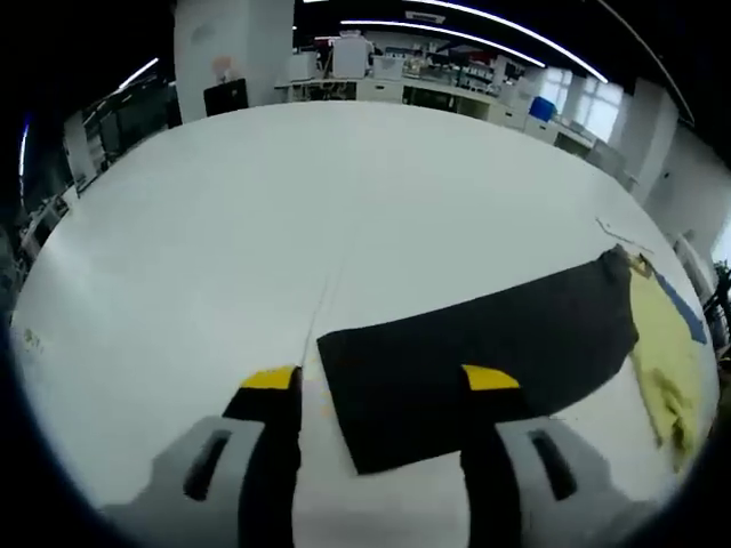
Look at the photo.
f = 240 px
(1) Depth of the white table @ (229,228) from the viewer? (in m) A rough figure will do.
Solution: 0.22 m
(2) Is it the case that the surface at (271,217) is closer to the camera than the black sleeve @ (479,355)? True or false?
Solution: False
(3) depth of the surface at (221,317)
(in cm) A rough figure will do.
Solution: 15 cm
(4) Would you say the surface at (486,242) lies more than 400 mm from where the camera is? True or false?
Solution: False
